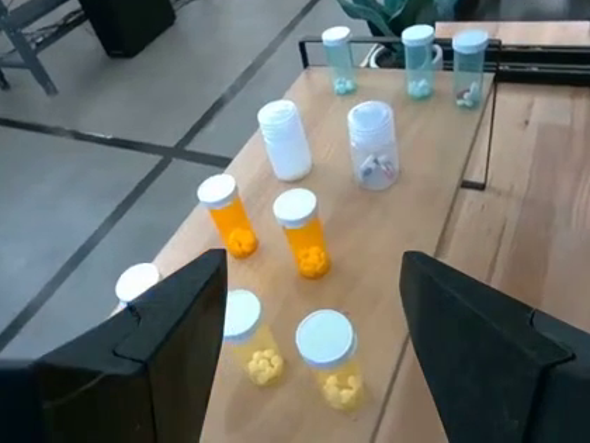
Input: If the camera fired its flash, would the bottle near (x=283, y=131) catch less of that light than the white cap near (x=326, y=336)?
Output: Yes.
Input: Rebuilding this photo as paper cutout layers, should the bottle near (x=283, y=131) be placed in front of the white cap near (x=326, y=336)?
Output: No.
